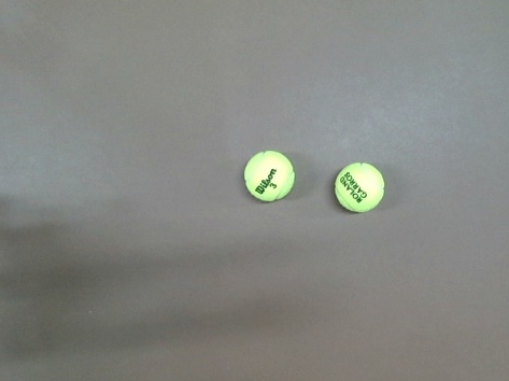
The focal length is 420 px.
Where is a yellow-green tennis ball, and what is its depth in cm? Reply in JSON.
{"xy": [358, 185], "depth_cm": 55.2}
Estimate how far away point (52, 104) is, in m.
0.59
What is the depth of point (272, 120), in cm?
59.7
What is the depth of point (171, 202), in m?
0.62
